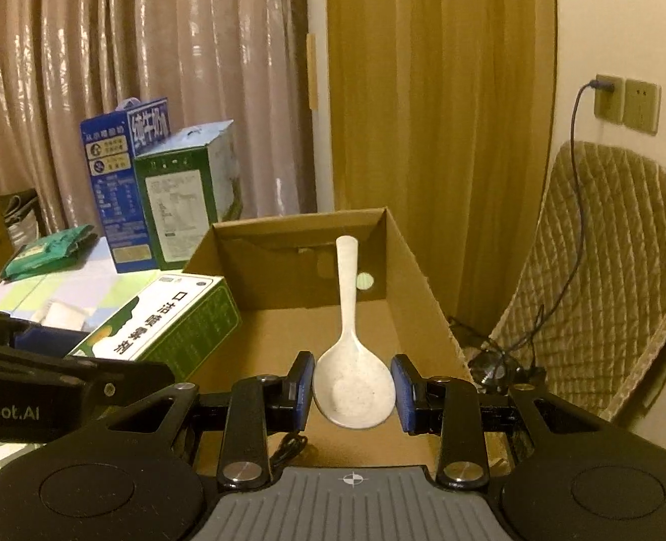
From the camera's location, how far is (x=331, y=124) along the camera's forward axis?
67.9 cm

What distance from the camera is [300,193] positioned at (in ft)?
5.11

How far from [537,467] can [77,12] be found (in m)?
1.88

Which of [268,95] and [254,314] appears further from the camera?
[268,95]

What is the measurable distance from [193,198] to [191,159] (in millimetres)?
61

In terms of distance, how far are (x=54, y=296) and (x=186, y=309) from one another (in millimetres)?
580

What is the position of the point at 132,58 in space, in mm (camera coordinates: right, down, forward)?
(-834, -864, 1214)

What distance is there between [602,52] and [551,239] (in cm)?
40.3

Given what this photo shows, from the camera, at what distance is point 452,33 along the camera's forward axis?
1.971ft

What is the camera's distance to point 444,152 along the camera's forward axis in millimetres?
723

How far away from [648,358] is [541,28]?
0.68 m

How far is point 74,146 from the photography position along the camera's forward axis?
4.388 feet

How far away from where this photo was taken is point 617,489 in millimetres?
41

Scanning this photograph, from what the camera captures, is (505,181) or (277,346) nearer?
(277,346)

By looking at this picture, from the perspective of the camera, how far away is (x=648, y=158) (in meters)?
0.42

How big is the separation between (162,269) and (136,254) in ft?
0.18

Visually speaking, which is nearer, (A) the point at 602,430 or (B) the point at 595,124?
(A) the point at 602,430

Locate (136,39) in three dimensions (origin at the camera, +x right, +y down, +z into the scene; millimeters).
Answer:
(-818, -941, 1177)

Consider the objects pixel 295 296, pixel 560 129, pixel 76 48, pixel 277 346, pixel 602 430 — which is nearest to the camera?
pixel 602 430

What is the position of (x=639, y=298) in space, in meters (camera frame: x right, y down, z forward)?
(0.465, 0.042, 0.436)

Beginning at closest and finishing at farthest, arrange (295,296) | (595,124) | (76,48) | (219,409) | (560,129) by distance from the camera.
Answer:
(219,409)
(295,296)
(595,124)
(560,129)
(76,48)

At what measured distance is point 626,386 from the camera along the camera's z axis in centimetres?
43.6

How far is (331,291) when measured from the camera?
0.48 meters
